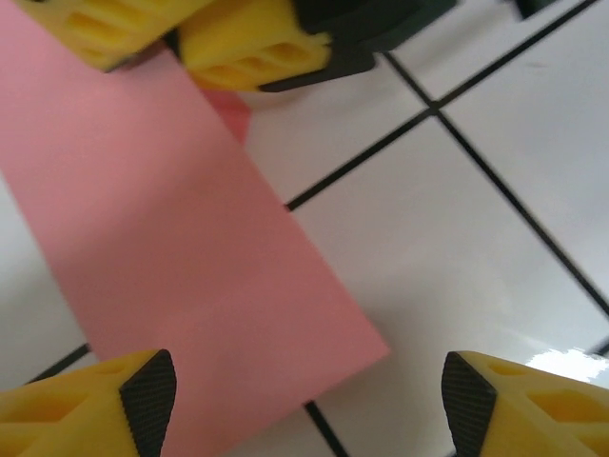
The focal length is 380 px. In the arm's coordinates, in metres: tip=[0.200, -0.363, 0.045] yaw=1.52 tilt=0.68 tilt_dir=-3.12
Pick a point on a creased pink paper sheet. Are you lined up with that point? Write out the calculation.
Creased pink paper sheet: at (254, 327)
Where the gripper would land if lowered straight down: (312, 353)
Offset right in the picture ≈ -0.020 m
Offset up in the picture ≈ 0.008 m
Picture right, in the arm's axes = (cos(yaw), sin(yaw)) = (cos(1.52), sin(1.52)) = (0.051, 0.999)
Picture up, in the arm's axes = (-sin(yaw), cos(yaw)) = (-0.999, 0.051)
Move = offset right × picture right + offset up × picture up = -0.020 × (0.051, 0.999) + 0.008 × (-0.999, 0.051) = (-0.009, -0.020) m
Target = tip + move = (0.200, -0.363) + (-0.009, -0.020) = (0.191, -0.383) m
Length of the move = √((-0.009)² + (-0.020)²) = 0.022 m
Lined up (within 0.02 m)? 0.022 ≥ 0.02, so no
